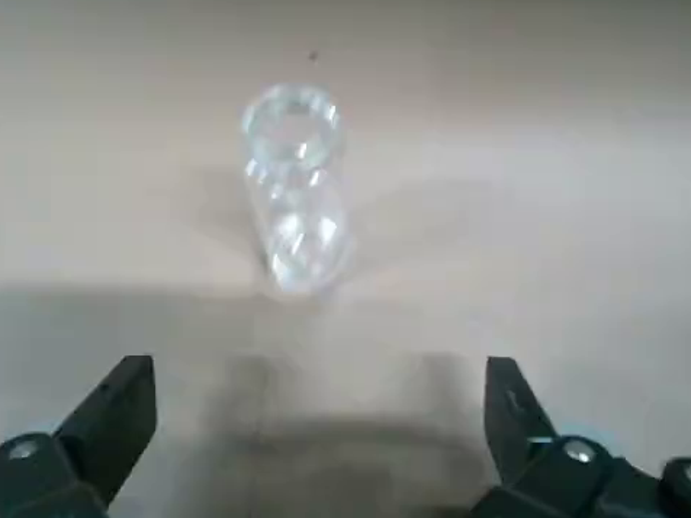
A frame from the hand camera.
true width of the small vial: 3.3 centimeters
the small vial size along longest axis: 7.4 centimeters
